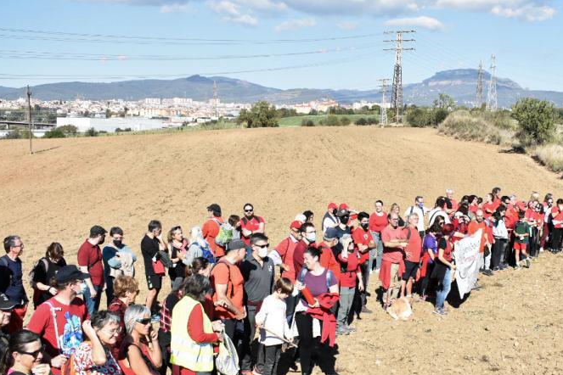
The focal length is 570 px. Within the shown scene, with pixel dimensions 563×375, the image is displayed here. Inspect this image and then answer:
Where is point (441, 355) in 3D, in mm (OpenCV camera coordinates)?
(2617, 2745, 8927)

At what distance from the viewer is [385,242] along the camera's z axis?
1107 cm

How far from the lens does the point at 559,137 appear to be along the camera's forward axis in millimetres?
32846

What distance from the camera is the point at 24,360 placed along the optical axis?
14.8ft

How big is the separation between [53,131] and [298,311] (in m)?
56.1

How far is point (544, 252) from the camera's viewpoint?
15650 millimetres

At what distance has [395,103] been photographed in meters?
65.7

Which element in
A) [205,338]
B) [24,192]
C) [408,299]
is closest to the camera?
[205,338]

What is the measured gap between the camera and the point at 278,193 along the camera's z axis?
84.5 feet

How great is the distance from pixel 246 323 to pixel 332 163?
24.1 meters

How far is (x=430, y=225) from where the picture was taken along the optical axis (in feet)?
36.2

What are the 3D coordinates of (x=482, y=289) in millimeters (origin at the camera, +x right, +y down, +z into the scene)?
(4599, 2347, 12415)

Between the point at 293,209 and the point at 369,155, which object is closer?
the point at 293,209

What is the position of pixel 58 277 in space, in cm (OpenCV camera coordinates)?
(-232, 95, 642)

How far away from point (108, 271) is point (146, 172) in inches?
881

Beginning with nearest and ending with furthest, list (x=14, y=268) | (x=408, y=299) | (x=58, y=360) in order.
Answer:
(x=58, y=360), (x=14, y=268), (x=408, y=299)

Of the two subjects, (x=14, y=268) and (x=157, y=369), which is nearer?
(x=157, y=369)

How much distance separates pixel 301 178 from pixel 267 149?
8806mm

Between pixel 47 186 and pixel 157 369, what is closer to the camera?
pixel 157 369

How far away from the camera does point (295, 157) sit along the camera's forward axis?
3433 centimetres

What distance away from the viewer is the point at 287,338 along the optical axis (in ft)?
24.9

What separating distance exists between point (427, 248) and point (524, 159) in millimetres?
23417

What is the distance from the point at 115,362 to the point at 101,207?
795 inches
